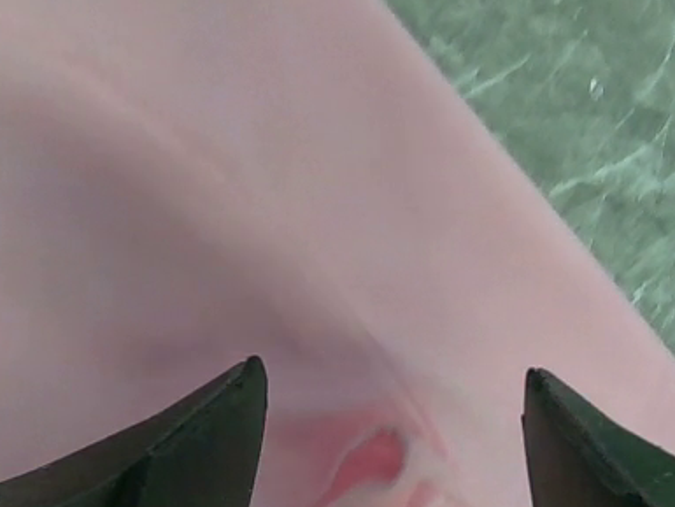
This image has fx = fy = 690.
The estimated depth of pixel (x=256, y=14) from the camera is 7.7 in.
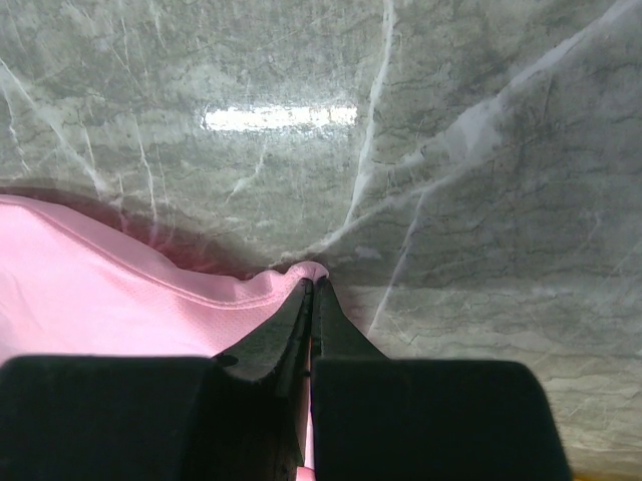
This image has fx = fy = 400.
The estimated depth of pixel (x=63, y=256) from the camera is 7.0 in.
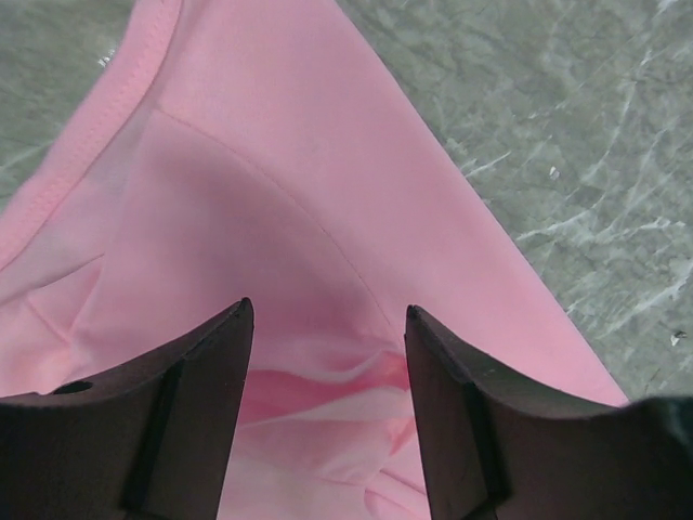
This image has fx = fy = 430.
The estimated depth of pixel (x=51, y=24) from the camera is 5.9 in.
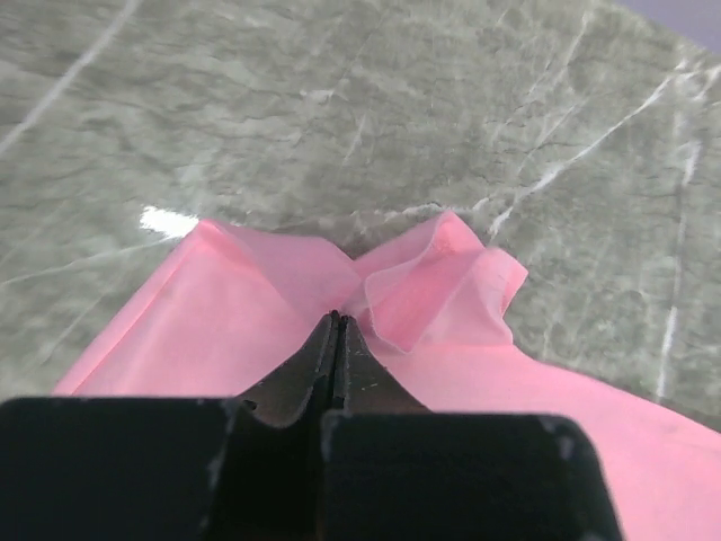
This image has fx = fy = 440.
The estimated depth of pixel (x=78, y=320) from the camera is 8.3 in.
